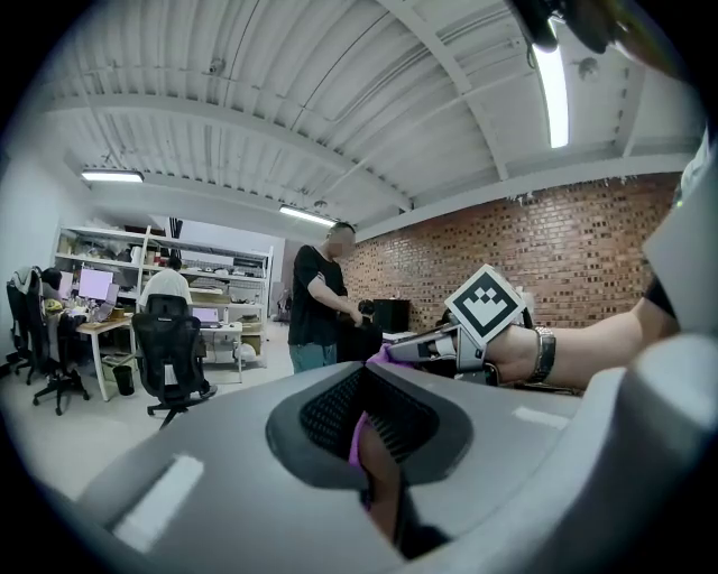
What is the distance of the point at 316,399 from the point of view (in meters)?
0.07

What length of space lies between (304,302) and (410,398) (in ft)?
2.84

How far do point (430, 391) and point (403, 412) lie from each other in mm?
18

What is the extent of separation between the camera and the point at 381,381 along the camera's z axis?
0.09 m

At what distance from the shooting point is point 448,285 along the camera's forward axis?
2300mm

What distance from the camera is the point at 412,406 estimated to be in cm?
6.6

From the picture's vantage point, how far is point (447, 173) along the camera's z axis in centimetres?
230.7

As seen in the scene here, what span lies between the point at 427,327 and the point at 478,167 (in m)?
2.58

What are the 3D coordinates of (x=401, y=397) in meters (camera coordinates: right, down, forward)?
(0.020, 0.064, 0.073)

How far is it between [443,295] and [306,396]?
257.5 cm

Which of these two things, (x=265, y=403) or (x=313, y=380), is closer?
(x=265, y=403)

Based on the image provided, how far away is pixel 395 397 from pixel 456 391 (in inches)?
1.22

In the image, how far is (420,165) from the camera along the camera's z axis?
2.25 meters

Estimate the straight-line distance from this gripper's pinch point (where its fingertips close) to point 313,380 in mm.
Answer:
47

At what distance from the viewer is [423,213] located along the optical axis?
281.6cm

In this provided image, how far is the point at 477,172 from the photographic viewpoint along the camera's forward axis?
2.13 m

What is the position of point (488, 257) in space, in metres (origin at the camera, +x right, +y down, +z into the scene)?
(1.697, -0.180, 1.965)

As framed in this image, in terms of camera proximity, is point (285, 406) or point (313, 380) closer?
point (285, 406)

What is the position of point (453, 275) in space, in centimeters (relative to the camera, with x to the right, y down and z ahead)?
(132.4, 6.6, 227.3)

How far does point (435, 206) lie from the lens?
2670 mm

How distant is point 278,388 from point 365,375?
53 mm

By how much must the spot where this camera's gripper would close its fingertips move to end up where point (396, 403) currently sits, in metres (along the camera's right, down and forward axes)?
(0.010, 0.016, -0.035)
